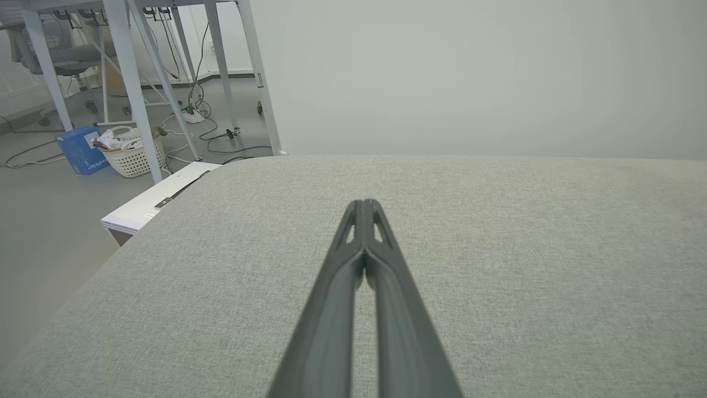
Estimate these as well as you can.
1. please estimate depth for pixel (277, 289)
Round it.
about 25 centimetres
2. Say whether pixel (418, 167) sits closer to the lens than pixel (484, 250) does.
no
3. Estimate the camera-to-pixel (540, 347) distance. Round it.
about 19 centimetres
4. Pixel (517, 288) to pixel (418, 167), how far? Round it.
about 23 centimetres
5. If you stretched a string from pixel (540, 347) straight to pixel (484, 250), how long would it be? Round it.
about 9 centimetres
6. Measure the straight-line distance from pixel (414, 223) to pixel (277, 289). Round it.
about 16 centimetres
